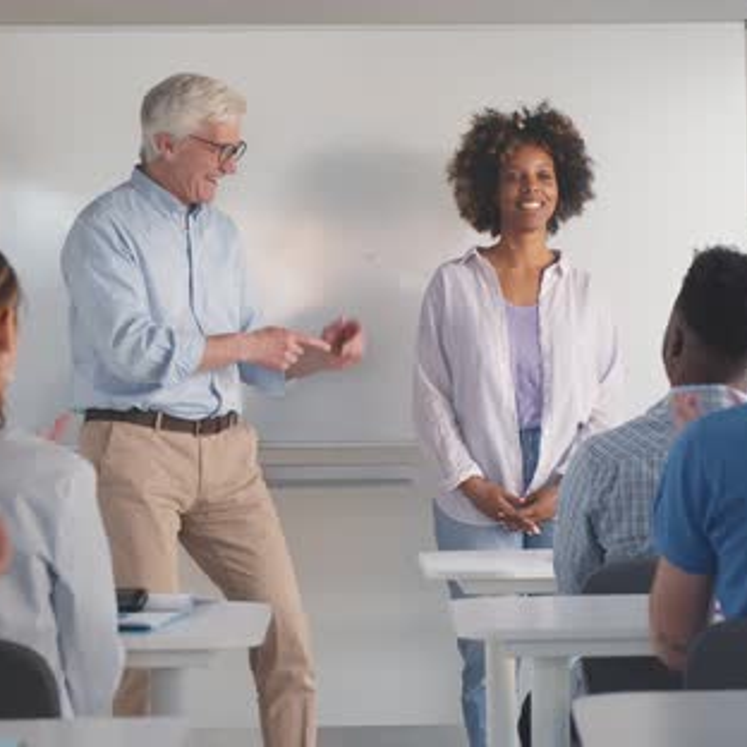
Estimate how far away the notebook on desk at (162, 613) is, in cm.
288.5
